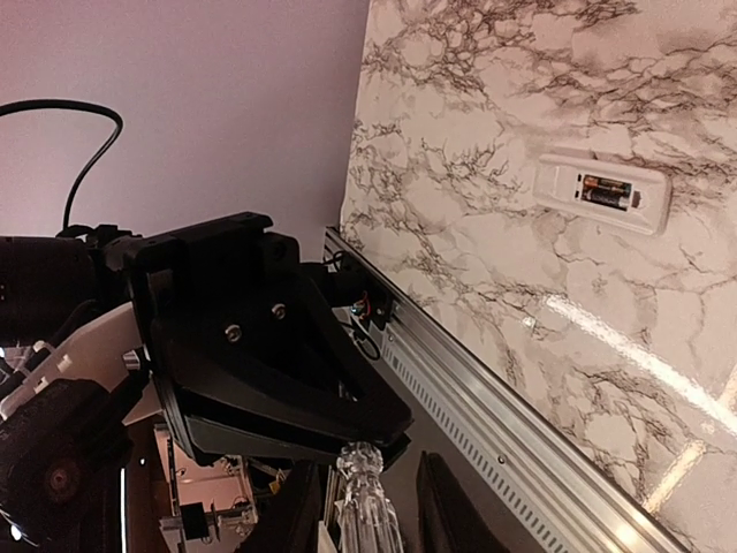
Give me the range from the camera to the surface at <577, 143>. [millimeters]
303 millimeters

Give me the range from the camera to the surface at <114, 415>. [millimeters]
111 millimeters

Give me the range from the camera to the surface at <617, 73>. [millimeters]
252 millimeters

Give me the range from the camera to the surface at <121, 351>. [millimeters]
133 millimeters

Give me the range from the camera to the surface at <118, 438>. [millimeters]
111 millimeters

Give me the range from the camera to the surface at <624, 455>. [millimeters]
261 millimeters

